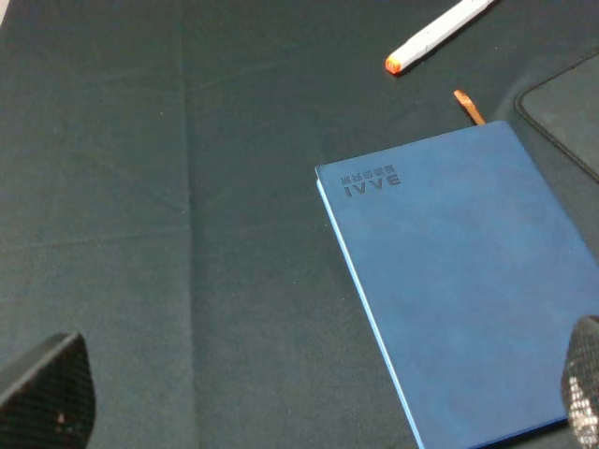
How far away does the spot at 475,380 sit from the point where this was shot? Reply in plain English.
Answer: The z-distance from the camera to the spot at 475,380 is 13.6 in.
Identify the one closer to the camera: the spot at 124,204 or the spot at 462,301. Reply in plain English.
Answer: Weighing the spot at 124,204 against the spot at 462,301 for camera distance, the nearer is the spot at 462,301.
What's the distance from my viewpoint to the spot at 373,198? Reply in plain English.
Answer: From where the picture was taken, the spot at 373,198 is about 16.7 in away.
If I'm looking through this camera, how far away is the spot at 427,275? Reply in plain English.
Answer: The depth of the spot at 427,275 is 15.2 in.
